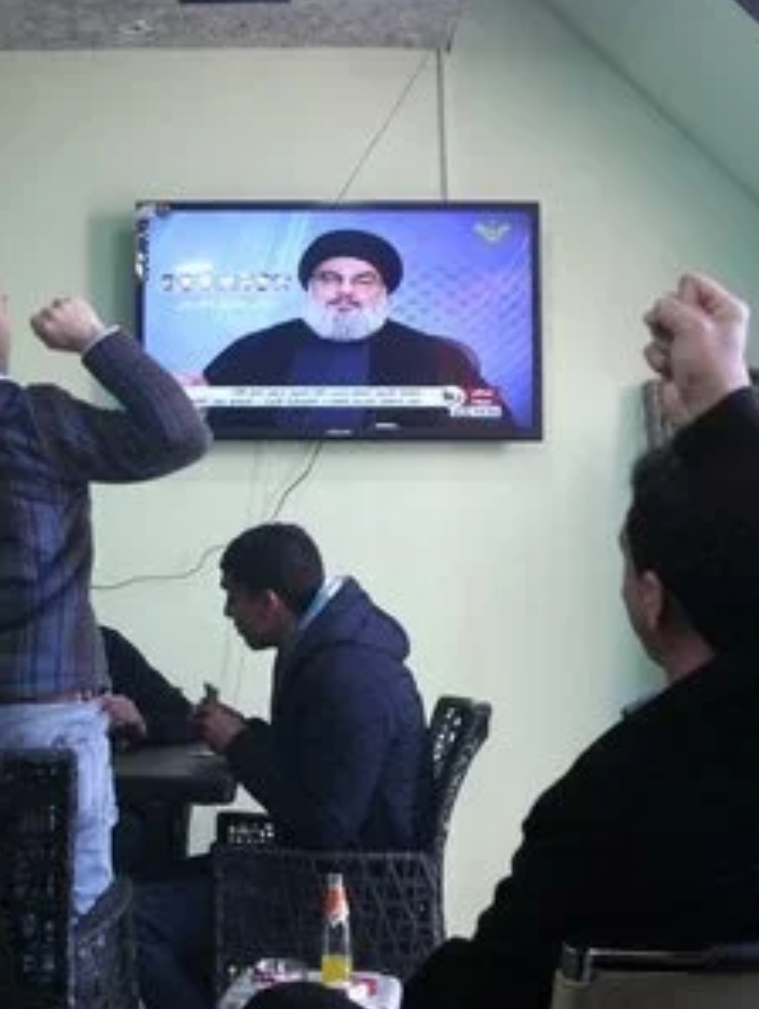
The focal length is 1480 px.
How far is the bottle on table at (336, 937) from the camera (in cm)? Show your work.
Endpoints: (336, 872), (336, 986)
Actual span ≈ 18.5 cm
Span in pixels = 986 - 872 = 114 px
Distance from the camera = focal length * actual span / span in pixels = 1480 * 18.5 / 114 = 240.2 cm
